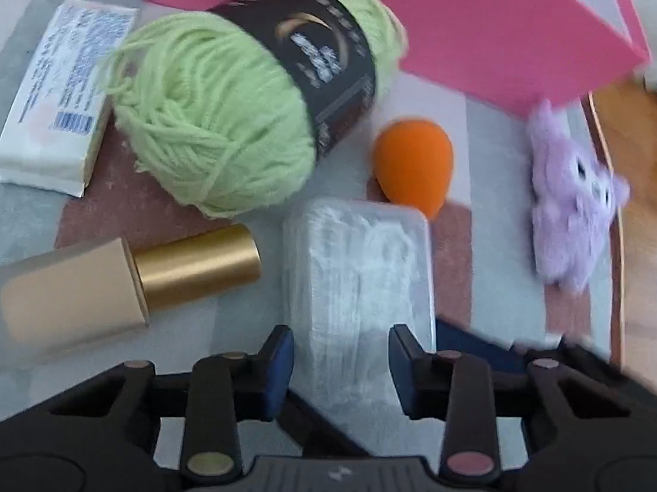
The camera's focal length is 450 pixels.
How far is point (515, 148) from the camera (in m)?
0.281
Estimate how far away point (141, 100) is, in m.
0.121
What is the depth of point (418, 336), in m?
0.170
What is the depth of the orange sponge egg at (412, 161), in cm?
21.5
